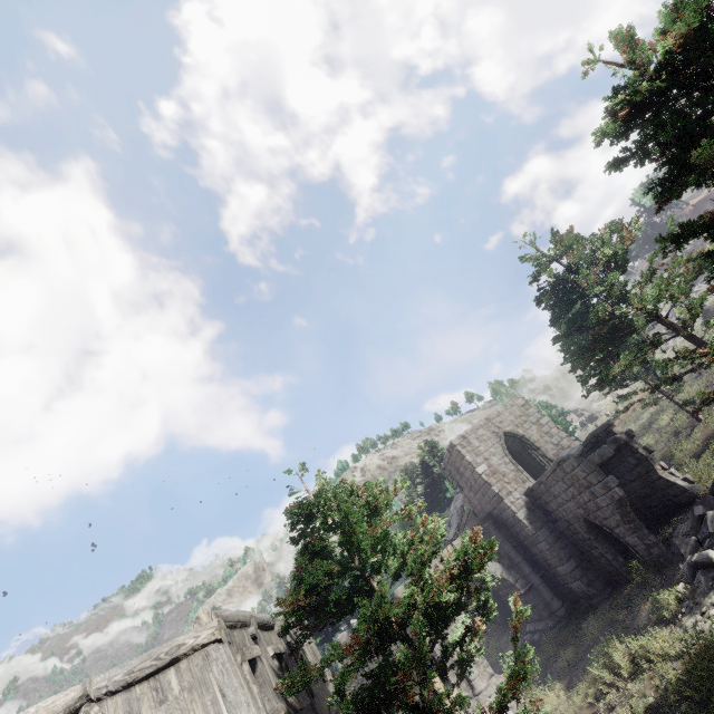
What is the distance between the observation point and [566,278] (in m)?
14.8

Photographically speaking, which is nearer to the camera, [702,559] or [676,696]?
[676,696]

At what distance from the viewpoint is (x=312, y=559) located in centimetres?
952

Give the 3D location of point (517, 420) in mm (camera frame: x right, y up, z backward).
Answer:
(9964, -3923, -22219)

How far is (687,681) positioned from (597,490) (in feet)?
20.7

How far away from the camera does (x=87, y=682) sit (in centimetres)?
629

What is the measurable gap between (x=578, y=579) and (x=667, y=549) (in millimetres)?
5078

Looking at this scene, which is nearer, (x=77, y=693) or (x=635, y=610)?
(x=77, y=693)

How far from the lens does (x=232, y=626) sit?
7414mm

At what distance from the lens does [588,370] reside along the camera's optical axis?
74.3 feet

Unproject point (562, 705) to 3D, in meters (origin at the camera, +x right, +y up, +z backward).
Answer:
(7.54, -12.76, -13.07)

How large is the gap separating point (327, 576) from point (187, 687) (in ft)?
10.6

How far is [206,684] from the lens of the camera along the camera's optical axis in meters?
6.20

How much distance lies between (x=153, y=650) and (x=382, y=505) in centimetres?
556

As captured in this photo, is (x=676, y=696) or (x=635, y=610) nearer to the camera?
(x=676, y=696)

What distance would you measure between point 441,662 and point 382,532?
3.89 meters

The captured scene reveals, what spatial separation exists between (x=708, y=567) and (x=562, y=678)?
25.7ft

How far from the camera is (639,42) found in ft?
23.8

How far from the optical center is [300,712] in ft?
27.2

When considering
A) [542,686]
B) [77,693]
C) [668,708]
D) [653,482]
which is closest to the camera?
[77,693]

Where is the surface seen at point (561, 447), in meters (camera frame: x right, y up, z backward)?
(12.03, -5.34, -20.98)

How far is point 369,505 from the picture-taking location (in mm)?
9688

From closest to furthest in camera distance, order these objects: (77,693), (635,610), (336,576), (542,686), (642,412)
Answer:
(77,693)
(336,576)
(635,610)
(542,686)
(642,412)
